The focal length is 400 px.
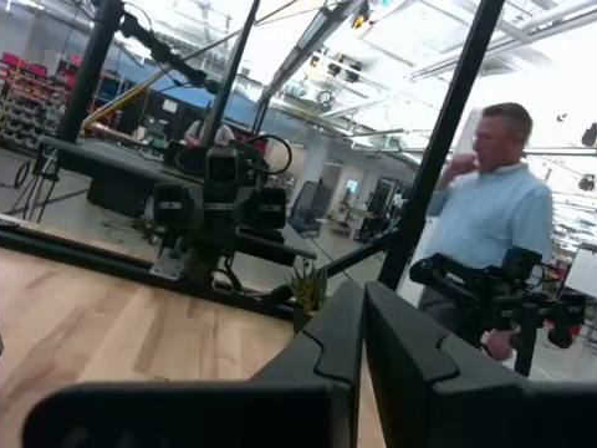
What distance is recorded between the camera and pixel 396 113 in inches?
166.97

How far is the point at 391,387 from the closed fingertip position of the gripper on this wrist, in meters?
0.034

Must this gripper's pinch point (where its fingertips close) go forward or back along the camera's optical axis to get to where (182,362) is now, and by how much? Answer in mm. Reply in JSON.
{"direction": "forward", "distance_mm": 302}

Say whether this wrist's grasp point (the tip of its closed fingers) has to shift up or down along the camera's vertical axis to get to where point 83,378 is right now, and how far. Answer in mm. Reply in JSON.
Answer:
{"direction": "down", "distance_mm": 110}

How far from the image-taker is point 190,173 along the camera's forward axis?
1.904ft

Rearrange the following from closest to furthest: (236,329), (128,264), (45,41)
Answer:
1. (236,329)
2. (128,264)
3. (45,41)

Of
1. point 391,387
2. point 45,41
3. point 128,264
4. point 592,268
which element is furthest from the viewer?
point 45,41

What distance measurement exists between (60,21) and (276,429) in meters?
4.171

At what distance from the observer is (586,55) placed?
3.132 m

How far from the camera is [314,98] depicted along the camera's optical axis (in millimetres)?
4293

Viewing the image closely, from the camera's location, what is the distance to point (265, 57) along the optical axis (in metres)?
3.588

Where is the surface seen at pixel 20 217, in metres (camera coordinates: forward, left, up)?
(0.595, 0.392, 0.010)

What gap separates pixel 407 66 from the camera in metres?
4.188

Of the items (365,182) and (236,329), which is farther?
(365,182)

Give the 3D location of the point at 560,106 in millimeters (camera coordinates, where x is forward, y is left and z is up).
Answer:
(3607, -2464, 1108)

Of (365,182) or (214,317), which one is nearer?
(214,317)

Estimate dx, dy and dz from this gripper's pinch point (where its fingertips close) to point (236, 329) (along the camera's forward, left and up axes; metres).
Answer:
(0.402, 0.094, -0.112)

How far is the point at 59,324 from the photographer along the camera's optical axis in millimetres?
405

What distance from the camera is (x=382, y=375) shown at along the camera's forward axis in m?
0.082

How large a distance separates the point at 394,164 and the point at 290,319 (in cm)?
385.9

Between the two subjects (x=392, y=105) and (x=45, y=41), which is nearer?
(x=45, y=41)

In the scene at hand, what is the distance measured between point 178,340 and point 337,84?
4178 mm

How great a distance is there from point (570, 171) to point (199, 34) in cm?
360.8

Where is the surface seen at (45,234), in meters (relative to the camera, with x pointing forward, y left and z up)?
(0.571, 0.344, -0.015)

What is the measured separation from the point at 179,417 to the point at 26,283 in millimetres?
504

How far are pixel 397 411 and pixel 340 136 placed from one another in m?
4.356

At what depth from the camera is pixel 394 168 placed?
4.222m
